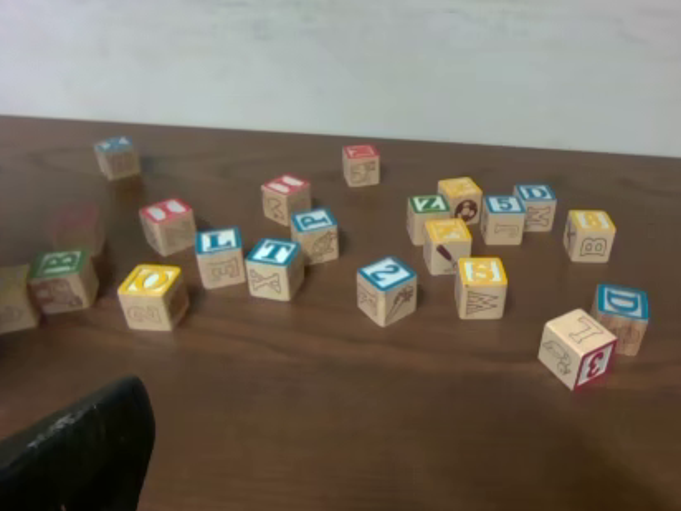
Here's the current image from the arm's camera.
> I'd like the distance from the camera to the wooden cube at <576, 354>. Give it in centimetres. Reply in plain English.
The camera is separated from the wooden cube at <576, 354> by 30.1 centimetres.
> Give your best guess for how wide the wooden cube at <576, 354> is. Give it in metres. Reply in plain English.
In reality, the wooden cube at <576, 354> is 0.046 metres wide.
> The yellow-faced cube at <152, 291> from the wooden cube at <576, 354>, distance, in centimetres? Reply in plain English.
The distance from the yellow-faced cube at <152, 291> to the wooden cube at <576, 354> is 25.5 centimetres.
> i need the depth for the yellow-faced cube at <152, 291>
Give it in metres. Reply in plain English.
The yellow-faced cube at <152, 291> has a depth from the camera of 0.328 metres.
